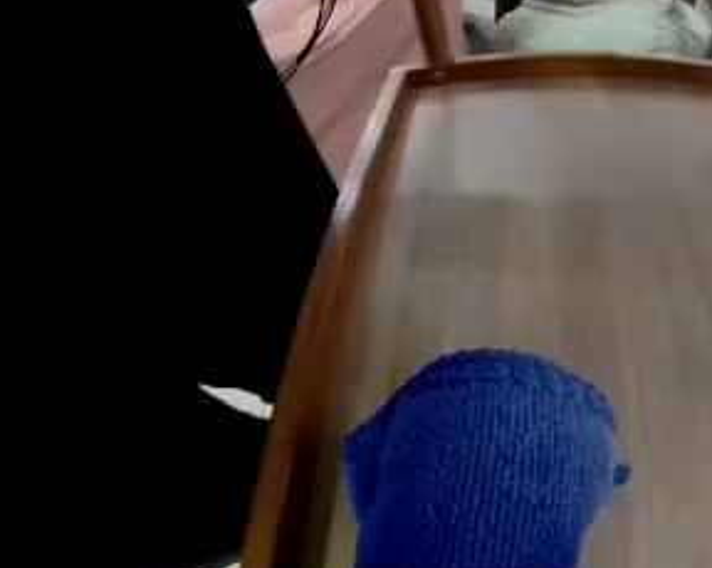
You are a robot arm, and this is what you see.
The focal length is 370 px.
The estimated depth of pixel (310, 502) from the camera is 115 millimetres.
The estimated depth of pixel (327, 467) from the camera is 121 millimetres.
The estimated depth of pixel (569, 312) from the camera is 125 millimetres.
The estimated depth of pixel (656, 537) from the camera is 68 millimetres.
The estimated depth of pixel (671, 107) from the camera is 179 millimetres.
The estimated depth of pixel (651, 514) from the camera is 73 millimetres.
